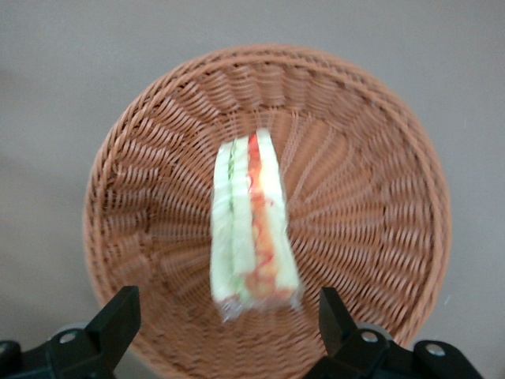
Question: I'm curious how wide the sandwich is. Measure in inches. Tell me briefly.
Answer: Probably around 2.0 inches.

Question: Could you figure out which of the sandwich and the basket is farther away? Tell me briefly.
Answer: the basket

Question: Kindly provide the distance between the sandwich at (251, 229) and the basket at (158, 118). Measure in inches. Tell me briefly.
Answer: Close to 5.1 inches.

